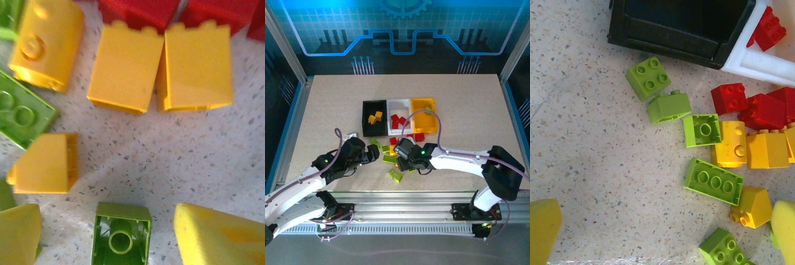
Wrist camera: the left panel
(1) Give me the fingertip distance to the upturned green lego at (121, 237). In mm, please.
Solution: 47 millimetres
